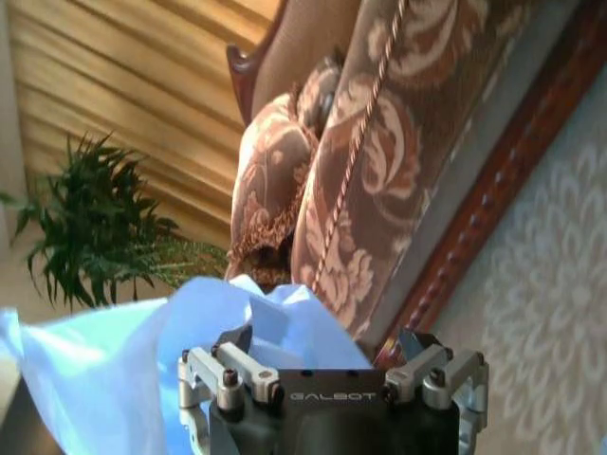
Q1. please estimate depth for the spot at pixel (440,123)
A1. approx. 0.50 m

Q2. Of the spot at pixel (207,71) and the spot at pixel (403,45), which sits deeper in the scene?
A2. the spot at pixel (207,71)

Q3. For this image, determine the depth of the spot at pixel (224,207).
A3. approx. 2.55 m

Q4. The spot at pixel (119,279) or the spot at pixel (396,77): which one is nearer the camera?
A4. the spot at pixel (396,77)

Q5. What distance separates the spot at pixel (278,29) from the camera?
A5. approx. 1.36 m

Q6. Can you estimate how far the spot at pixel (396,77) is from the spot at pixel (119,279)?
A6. approx. 1.89 m

